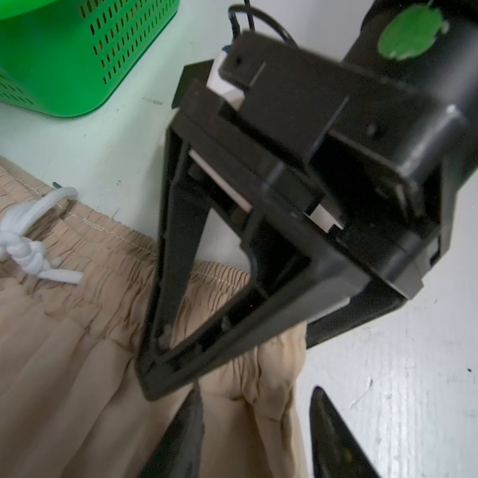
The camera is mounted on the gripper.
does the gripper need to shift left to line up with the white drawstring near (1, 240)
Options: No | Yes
Yes

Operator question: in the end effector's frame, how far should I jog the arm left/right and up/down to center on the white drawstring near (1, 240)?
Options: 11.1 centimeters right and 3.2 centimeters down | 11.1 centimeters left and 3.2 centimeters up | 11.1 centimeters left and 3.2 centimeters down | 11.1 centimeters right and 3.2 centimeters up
11.1 centimeters left and 3.2 centimeters up

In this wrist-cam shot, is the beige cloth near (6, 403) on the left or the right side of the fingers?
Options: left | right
left

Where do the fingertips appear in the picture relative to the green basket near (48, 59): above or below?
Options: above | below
below

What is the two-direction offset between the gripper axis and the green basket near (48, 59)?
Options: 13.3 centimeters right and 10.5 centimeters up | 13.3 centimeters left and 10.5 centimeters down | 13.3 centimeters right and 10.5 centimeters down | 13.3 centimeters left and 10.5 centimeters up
13.3 centimeters left and 10.5 centimeters up

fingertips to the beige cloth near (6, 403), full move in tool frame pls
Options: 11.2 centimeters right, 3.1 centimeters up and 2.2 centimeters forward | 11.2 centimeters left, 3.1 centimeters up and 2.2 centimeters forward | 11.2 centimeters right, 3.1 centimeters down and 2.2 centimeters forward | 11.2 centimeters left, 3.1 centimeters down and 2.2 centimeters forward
11.2 centimeters left, 3.1 centimeters down and 2.2 centimeters forward

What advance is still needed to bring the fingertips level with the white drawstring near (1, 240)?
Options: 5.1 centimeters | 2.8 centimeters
5.1 centimeters

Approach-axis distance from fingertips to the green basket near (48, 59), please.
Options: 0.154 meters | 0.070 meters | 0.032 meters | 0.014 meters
0.154 meters

